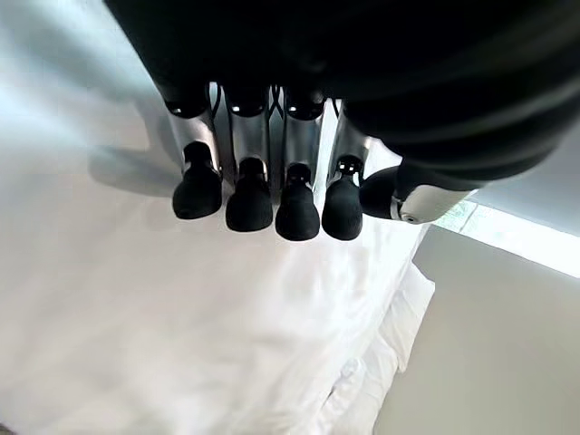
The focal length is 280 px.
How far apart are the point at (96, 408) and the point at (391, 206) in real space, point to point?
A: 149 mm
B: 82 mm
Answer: A
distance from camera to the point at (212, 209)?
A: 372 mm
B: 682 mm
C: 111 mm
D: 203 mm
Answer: C
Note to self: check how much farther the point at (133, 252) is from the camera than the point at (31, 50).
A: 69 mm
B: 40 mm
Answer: B
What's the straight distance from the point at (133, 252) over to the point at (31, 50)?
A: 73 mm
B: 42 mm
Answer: A
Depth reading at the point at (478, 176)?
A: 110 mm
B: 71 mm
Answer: B
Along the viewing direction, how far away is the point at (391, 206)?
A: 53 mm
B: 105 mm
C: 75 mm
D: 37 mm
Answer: B
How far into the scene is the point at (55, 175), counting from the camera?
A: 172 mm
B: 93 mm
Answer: B
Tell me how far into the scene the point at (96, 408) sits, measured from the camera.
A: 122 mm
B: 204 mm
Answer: A
